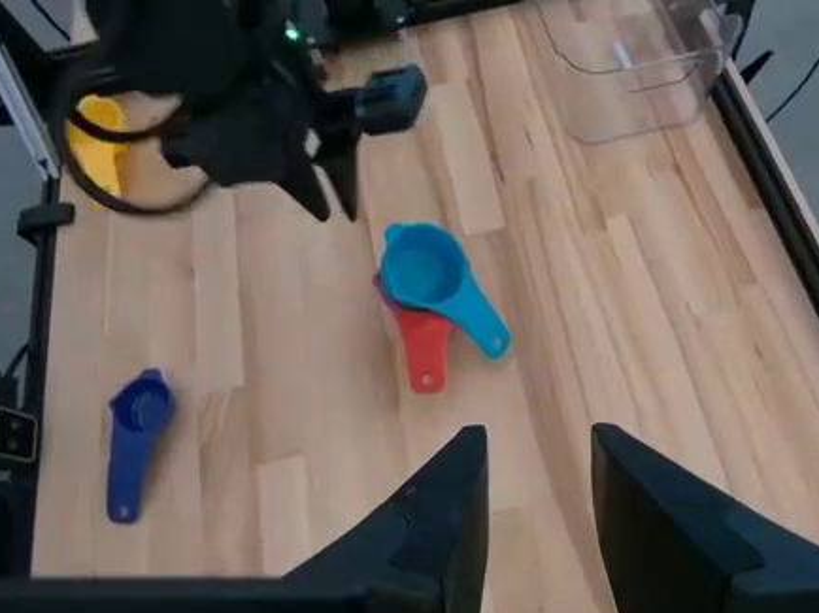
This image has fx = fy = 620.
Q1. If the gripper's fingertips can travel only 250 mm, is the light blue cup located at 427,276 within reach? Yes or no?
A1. No.

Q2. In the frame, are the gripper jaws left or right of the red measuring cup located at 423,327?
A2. Right.

